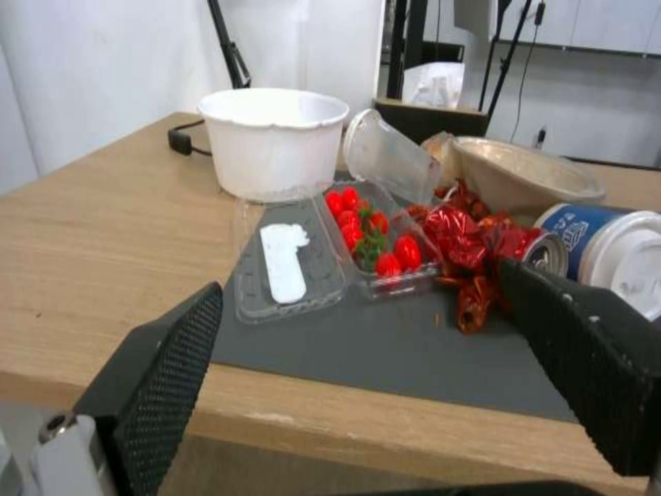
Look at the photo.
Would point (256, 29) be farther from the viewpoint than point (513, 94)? No
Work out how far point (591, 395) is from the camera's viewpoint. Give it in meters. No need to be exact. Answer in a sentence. Seen from the camera, point (591, 395) lies at a depth of 0.08 m.
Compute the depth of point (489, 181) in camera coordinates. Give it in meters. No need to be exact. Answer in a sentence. Point (489, 181) has a depth from the camera of 0.45 m.
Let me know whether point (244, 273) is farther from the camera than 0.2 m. Yes
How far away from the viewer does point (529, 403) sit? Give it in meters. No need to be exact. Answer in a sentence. The distance from the camera to point (529, 403) comes out to 0.24 m.
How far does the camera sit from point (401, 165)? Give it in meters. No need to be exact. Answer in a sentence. Measured from the camera, point (401, 165) is 0.49 m away.
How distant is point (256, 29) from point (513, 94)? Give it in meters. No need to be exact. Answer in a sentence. The straight-line distance between point (513, 94) and point (256, 29) is 2.58 m.
